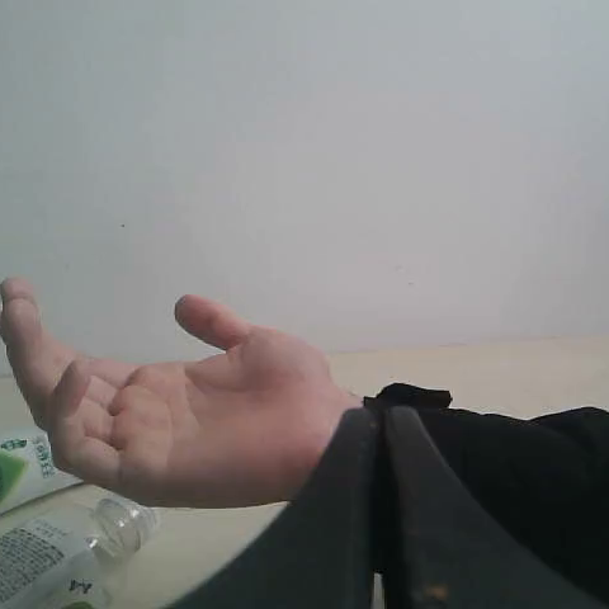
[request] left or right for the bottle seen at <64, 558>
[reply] left
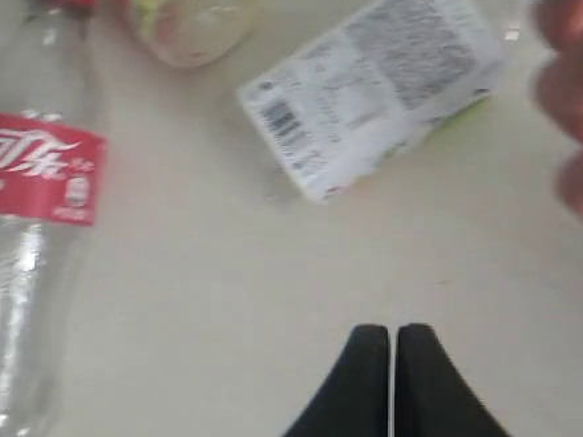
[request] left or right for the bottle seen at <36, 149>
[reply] left
